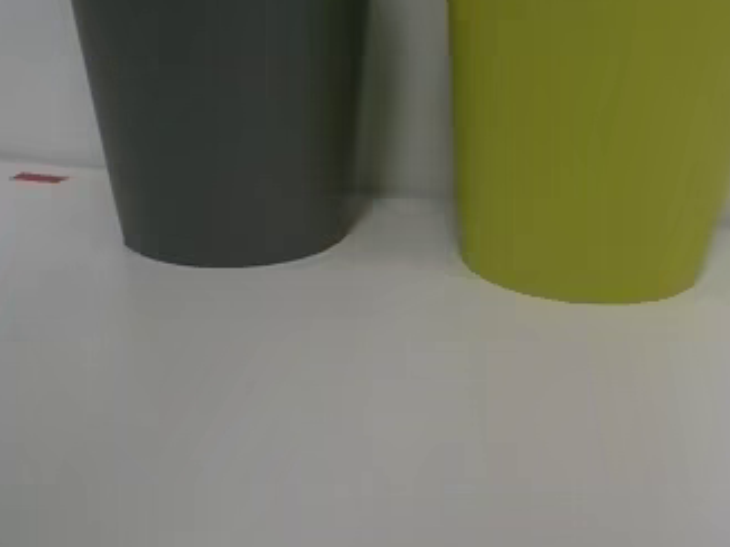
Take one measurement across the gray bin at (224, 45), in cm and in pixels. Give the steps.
Real size ≈ 16.4 cm
Opposite edges: (85, 57), (359, 68)
Apparent size = √((359 - 85)² + (68 - 57)²) = 274 px
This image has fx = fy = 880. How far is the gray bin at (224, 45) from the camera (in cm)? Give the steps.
Distance from the camera = focal length · real size / apparent size = 880 · 16.4 / 274 = 52.7 cm
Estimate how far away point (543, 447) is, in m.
0.381
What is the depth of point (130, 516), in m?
0.332
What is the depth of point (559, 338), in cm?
47.9
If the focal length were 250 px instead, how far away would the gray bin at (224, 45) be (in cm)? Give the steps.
Distance from the camera = focal length · real size / apparent size = 250 · 16.4 / 274 = 15.0 cm
